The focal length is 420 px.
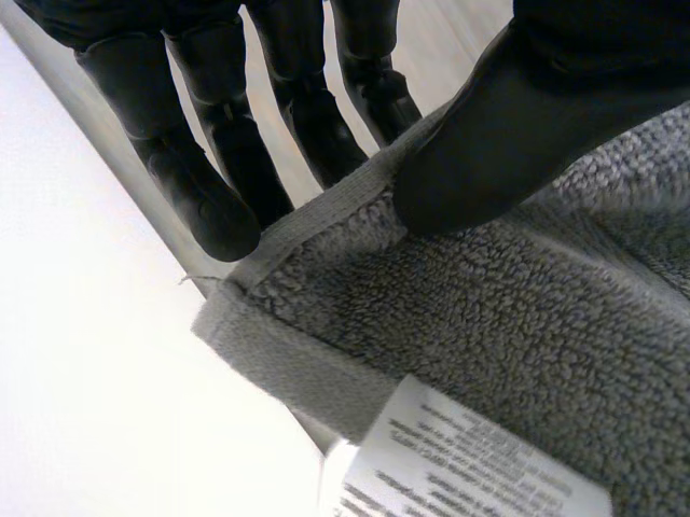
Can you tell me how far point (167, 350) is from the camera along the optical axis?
0.631 m

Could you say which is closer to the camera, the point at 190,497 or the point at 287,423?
the point at 190,497

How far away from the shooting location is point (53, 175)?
63.5 centimetres

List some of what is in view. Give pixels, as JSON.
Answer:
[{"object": "white printed care label", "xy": [464, 464]}]

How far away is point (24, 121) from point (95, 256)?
0.236 meters

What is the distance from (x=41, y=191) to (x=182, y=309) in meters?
0.267

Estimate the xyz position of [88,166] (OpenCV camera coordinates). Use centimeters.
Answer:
(-41.1, -15.3, 67.2)

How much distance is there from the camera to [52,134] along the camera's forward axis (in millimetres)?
658

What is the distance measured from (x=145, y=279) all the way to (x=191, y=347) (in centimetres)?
13.2

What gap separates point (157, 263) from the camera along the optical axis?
0.681m

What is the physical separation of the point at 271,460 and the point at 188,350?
0.213 m

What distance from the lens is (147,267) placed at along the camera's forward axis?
0.677 metres

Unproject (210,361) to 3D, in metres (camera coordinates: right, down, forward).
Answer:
(-0.212, 0.156, 0.661)

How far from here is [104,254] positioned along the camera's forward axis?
25.55 inches

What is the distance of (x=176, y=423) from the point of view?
59.1 centimetres

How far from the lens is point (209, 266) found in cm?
68.6
